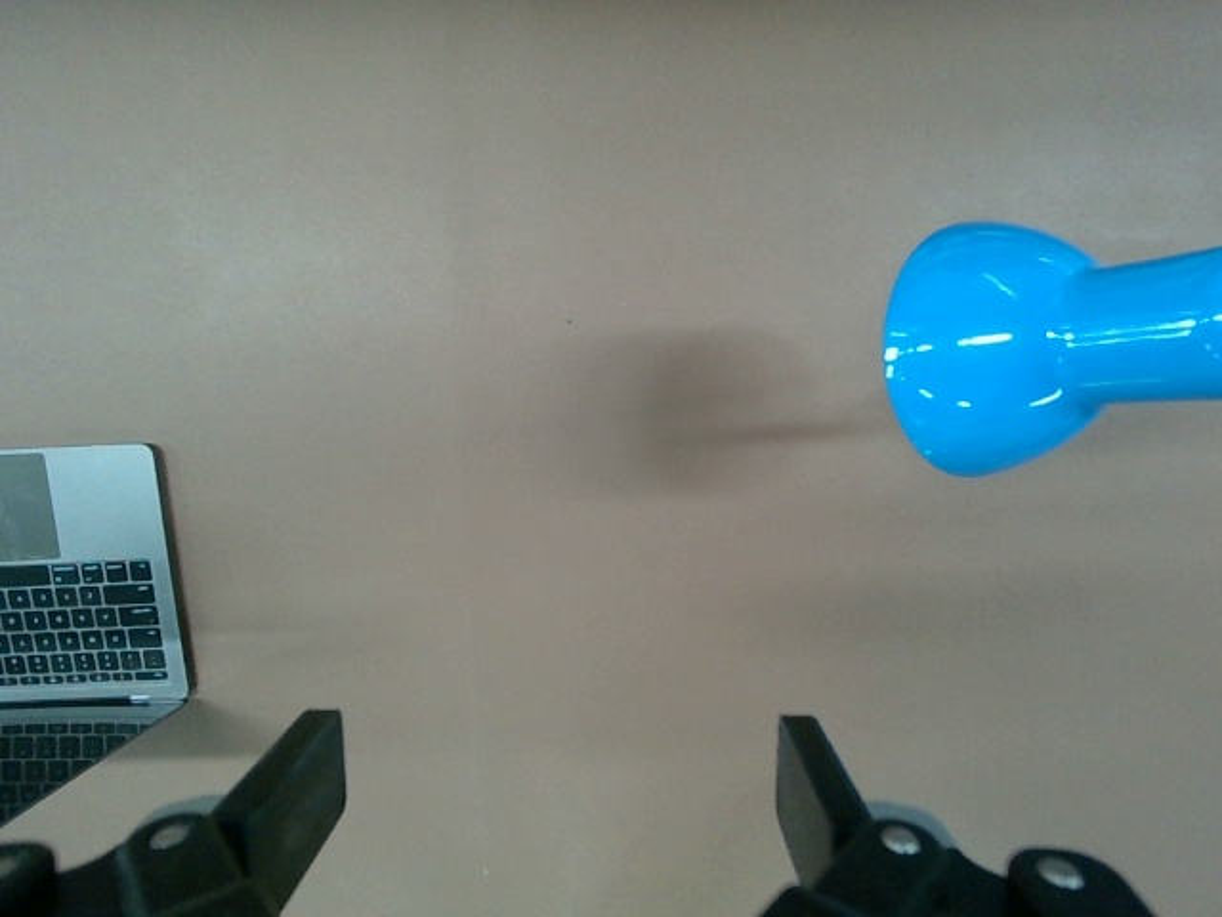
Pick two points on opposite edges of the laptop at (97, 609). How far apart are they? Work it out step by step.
Physical size ≈ 23.2 cm
Endpoints: (97, 446), (97, 761)
Size in the image = 761 - 446 = 315 px
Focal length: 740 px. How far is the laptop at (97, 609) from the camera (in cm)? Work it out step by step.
Depth = focal length · physical size / size in the image = 740 · 23.2 / 315 = 54.5 cm
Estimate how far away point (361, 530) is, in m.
0.584
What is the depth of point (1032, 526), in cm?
58.1
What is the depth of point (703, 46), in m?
0.530
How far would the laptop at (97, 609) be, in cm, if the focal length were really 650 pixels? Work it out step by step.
Depth = focal length · physical size / size in the image = 650 · 23.2 / 315 = 47.9 cm
